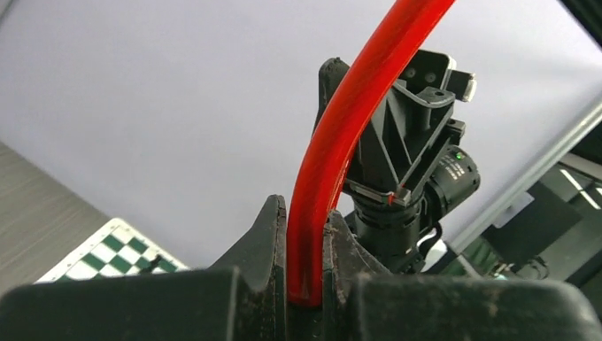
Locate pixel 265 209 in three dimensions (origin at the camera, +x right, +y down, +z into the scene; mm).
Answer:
(-12, 13, 130)

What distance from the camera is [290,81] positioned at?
2.557 feet

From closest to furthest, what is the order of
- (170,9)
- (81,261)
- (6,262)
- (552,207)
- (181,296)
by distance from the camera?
(181,296) < (6,262) < (81,261) < (170,9) < (552,207)

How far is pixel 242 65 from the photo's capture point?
0.770 meters

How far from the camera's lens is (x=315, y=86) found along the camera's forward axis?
2.569ft

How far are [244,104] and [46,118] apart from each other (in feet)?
1.333

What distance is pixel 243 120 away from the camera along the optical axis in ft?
2.633

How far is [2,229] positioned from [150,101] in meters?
0.333

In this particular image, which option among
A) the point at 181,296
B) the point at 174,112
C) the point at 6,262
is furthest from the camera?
the point at 174,112

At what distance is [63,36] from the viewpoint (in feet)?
2.477

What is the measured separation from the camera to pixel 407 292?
0.034 m

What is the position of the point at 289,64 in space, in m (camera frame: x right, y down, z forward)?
(-0.023, -0.214, 0.769)

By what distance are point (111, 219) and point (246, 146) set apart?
0.319 meters

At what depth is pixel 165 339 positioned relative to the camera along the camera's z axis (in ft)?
0.104

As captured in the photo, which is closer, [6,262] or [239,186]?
[6,262]

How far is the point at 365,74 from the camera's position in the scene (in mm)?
96

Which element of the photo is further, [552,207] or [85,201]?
[552,207]

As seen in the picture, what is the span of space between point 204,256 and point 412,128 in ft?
2.417

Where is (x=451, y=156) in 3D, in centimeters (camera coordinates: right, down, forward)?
(13.7, -1.3, 34.0)

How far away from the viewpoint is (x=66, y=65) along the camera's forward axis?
0.771 metres

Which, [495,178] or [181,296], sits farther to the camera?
[495,178]

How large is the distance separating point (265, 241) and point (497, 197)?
874 mm

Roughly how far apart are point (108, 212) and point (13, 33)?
0.388 meters
